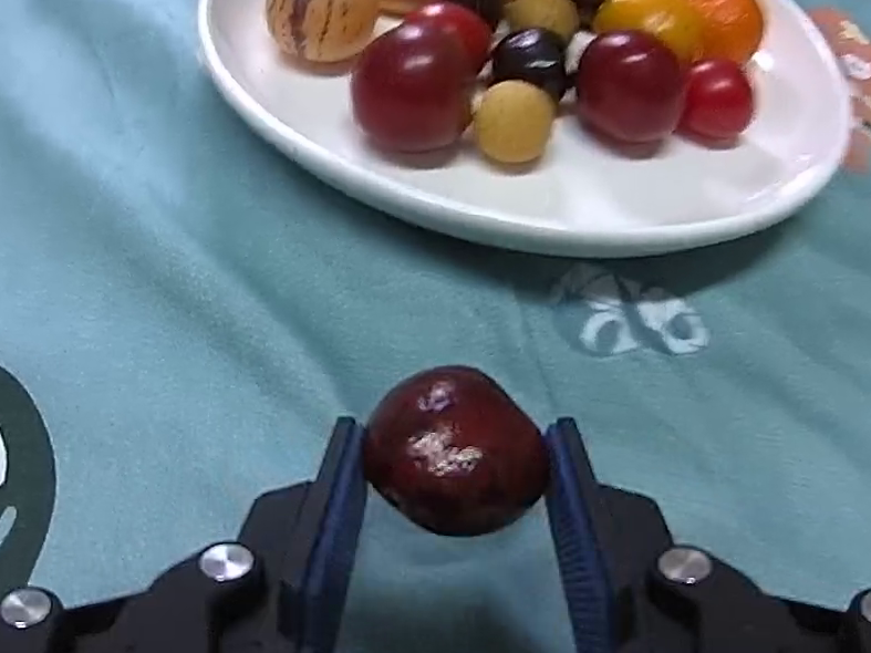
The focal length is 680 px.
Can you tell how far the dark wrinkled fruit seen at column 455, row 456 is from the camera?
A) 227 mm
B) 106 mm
B
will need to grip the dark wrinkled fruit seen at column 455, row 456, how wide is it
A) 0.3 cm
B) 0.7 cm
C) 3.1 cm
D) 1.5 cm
C
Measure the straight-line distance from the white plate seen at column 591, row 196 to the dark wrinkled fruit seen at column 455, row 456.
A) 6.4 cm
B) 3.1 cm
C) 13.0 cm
C
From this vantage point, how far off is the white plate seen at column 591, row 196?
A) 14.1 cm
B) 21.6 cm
B
